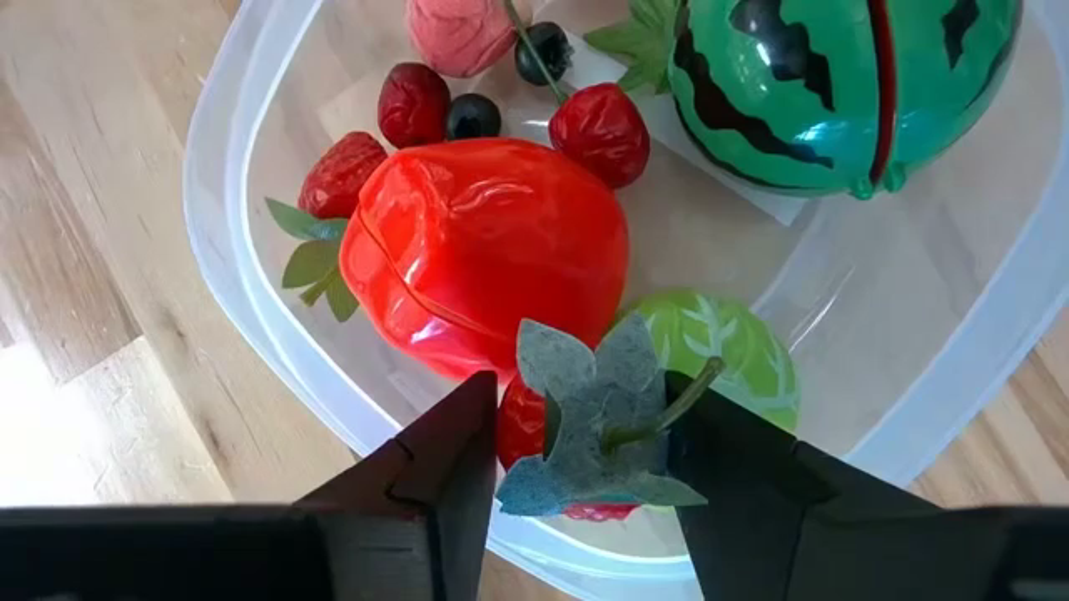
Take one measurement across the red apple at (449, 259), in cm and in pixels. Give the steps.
Actual size ≈ 6.0 cm
Edge pixels: (339, 259), (627, 259)
Apparent size = 627 − 339 = 288 px
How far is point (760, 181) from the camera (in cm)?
12.1
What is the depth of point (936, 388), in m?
0.151
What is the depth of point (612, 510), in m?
0.088
